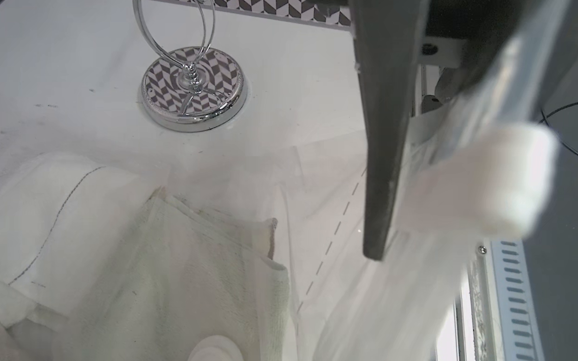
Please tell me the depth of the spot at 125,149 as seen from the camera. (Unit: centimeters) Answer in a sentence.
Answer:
The spot at 125,149 is at a depth of 41.1 centimeters.
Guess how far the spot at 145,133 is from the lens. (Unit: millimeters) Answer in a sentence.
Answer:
From where the picture was taken, the spot at 145,133 is about 424 millimeters away.
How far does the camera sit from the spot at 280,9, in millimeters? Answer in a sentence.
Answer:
In camera coordinates, the spot at 280,9 has a depth of 584 millimeters.
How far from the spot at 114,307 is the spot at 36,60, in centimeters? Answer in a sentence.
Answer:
The distance of the spot at 36,60 from the spot at 114,307 is about 41.2 centimeters.
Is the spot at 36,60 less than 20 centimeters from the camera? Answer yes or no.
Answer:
no
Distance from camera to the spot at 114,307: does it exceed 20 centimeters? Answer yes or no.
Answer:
yes
